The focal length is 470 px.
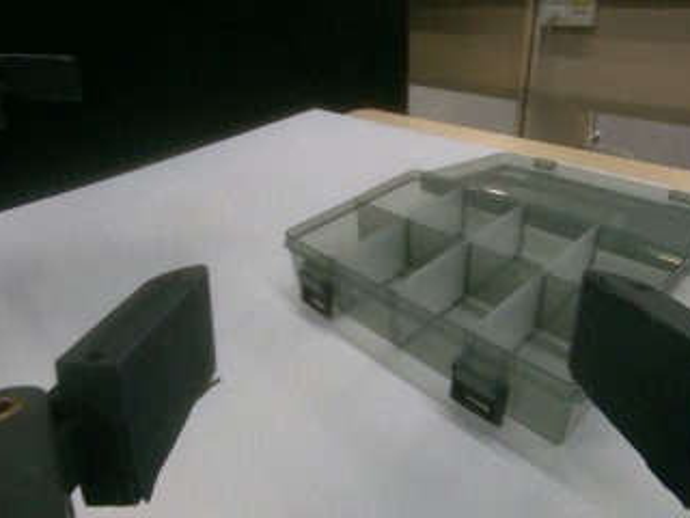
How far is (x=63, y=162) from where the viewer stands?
0.757 meters

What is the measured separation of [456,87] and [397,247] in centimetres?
194.1

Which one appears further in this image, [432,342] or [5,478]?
[432,342]

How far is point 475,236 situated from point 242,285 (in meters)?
0.161

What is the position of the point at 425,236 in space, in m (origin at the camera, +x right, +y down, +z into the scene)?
(0.051, -0.014, 0.297)

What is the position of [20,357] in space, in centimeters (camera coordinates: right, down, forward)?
(-20.1, 6.1, 29.0)

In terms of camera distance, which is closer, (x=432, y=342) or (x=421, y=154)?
(x=432, y=342)

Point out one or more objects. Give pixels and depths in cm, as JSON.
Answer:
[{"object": "box", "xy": [494, 260], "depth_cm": 26.3}]

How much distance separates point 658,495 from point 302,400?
0.157m

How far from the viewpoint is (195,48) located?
0.840m

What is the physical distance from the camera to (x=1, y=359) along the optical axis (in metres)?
0.291

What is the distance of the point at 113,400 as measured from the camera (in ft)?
0.203

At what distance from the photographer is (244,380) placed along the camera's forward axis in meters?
0.254

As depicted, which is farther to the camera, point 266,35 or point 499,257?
point 266,35

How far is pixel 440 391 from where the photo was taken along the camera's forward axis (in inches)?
9.25

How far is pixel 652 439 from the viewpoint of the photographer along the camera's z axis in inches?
2.96

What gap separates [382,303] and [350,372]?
0.135ft

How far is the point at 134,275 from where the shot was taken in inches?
14.03
